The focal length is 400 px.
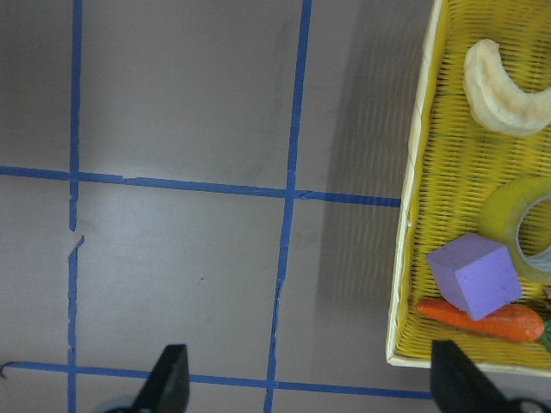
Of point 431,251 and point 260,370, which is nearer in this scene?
point 431,251

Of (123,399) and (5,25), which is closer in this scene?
(5,25)

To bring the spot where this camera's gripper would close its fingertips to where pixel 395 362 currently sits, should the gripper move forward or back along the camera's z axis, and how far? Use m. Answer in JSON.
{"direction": "forward", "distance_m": 0.242}

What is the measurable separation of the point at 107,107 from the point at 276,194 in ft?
0.68

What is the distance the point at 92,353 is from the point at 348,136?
1.310ft

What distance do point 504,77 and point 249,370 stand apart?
1.407 ft

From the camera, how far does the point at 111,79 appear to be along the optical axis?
0.43 meters

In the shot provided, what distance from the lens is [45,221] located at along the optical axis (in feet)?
1.50

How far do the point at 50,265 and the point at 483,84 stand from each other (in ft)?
1.67

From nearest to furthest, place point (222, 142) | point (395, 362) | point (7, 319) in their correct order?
point (395, 362)
point (222, 142)
point (7, 319)

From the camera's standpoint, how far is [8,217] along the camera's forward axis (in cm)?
45.8

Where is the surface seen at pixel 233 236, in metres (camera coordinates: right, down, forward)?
(-0.049, 0.033, 0.461)

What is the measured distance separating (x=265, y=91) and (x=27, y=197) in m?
0.30

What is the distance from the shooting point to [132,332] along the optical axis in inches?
18.90

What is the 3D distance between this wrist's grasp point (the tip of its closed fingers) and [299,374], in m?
0.36

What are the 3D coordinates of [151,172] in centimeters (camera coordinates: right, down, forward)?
(-14.0, -4.0, 44.9)

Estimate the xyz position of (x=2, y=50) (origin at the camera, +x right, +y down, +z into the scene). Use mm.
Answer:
(-295, -170, 427)

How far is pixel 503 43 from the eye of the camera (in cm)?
42.2

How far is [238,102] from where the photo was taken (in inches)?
17.19

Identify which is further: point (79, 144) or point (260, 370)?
point (260, 370)

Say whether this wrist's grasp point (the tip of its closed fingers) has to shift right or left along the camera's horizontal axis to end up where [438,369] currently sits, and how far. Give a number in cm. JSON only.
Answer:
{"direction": "right", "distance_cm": 4.4}

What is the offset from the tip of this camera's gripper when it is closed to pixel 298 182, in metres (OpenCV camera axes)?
(0.012, -0.086, 0.291)

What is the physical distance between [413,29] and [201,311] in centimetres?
39.7

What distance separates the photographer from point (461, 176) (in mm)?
446

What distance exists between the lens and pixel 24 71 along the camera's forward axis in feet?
1.41

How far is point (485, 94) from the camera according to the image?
0.39 metres

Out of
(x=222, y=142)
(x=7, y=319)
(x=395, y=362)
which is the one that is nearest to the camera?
(x=395, y=362)
